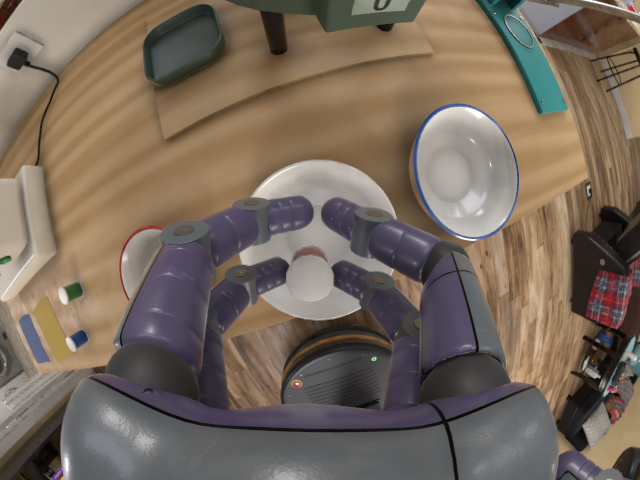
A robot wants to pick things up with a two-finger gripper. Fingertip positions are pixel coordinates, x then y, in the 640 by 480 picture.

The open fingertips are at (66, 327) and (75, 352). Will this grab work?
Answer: No

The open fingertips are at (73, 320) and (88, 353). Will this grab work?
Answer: Yes

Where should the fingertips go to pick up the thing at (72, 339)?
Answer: [[74, 325], [87, 349]]

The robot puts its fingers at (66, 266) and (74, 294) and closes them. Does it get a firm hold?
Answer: No

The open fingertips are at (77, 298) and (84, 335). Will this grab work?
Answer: No

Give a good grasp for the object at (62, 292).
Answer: [[70, 277], [80, 304]]

